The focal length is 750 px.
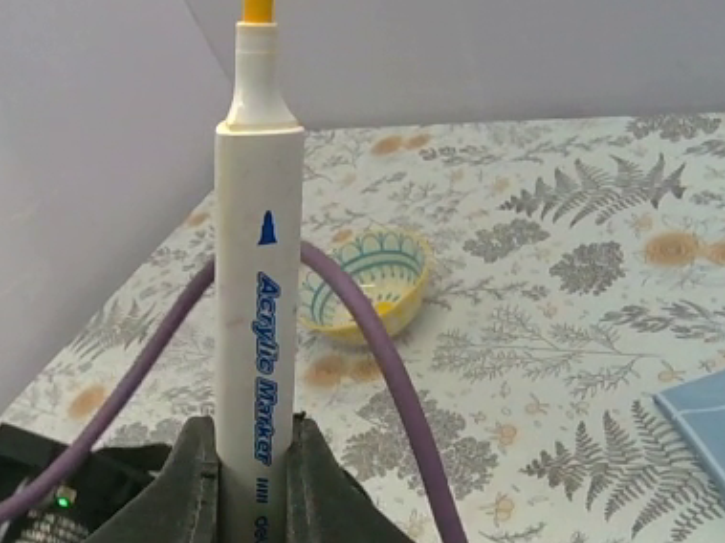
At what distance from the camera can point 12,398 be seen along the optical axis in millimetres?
843

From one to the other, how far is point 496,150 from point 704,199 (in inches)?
8.95

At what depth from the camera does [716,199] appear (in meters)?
0.63

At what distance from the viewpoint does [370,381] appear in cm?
61.9

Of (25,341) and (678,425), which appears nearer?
(678,425)

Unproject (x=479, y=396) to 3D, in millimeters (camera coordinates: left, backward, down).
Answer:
(-85, -565, 93)

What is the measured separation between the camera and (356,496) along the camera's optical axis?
10.0 cm

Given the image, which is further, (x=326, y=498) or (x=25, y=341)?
(x=25, y=341)

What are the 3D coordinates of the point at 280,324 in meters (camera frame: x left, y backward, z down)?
(0.012, -0.112, 0.008)

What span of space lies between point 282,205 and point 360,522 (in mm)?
44

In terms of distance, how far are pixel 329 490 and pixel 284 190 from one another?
0.138 ft

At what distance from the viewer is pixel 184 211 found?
101.9 cm

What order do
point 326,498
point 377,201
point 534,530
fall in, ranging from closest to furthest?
point 326,498 < point 534,530 < point 377,201

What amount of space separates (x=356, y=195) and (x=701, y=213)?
0.35 m

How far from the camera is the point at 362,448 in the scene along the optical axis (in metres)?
0.57

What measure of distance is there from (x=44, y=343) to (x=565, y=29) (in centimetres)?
66.1

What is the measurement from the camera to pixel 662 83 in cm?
74.1

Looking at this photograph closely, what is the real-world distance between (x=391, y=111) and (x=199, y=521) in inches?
34.80

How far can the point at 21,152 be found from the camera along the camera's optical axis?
0.83m

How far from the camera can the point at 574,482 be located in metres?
0.48

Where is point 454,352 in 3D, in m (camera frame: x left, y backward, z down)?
(-0.071, -0.609, 0.065)

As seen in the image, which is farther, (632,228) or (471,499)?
(632,228)

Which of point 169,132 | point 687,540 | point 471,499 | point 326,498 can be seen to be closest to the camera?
point 326,498
